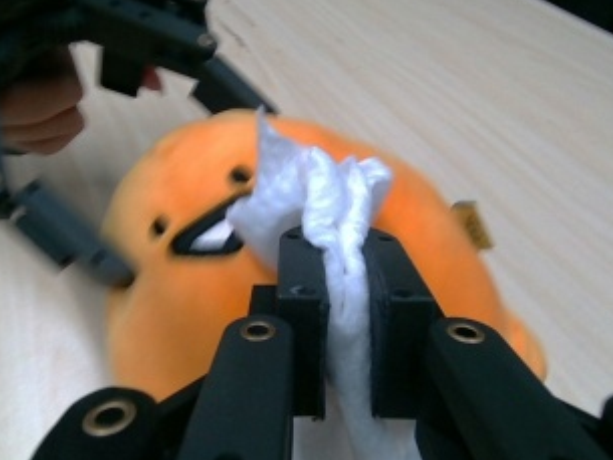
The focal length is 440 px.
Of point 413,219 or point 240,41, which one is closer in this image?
point 413,219

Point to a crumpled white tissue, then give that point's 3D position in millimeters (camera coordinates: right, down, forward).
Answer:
(322, 203), at (4, -6, 102)

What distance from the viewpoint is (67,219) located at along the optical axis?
12.3 cm

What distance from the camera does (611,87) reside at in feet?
1.219

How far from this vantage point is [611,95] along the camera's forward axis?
0.364 meters

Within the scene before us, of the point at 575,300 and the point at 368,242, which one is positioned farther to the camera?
the point at 575,300

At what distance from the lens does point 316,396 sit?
77 mm

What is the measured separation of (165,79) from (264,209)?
26.2 cm

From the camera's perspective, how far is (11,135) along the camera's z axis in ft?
0.560

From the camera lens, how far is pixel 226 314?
104 millimetres

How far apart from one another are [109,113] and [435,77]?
252 millimetres

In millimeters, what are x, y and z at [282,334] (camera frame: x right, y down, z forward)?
(-4, 16, 67)

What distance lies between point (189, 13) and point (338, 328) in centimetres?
14.7

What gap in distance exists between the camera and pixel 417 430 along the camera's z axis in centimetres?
7.7

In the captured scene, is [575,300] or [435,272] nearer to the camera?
[435,272]

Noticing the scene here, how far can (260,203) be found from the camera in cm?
10.9

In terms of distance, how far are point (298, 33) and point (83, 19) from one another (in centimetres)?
26.6

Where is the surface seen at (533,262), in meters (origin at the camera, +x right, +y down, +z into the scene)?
(0.125, 0.018, 0.244)
